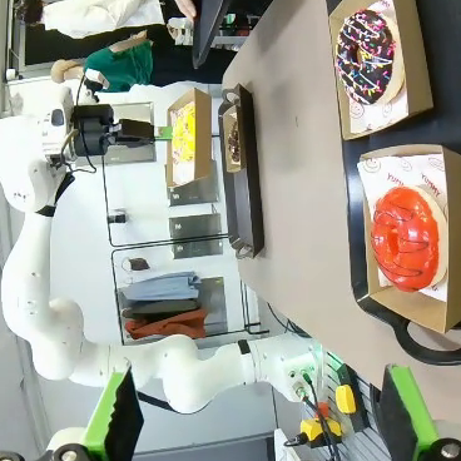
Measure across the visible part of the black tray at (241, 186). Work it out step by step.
Physical size ≈ 38.6 cm
Edge pixels: (233, 89), (247, 257)
Size in the image = sqrt((247 - 233)^2 + (257 - 89)^2) = 169 px
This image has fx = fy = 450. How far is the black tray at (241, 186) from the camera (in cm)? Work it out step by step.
Depth = focal length * physical size / size in the image = 450 * 38.6 / 169 = 102.8 cm
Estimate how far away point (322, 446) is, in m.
1.037
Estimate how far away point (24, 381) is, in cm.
399.1
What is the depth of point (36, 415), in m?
4.110
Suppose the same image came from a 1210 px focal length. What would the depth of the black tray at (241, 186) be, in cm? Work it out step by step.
Depth = focal length * physical size / size in the image = 1210 * 38.6 / 169 = 276.4 cm
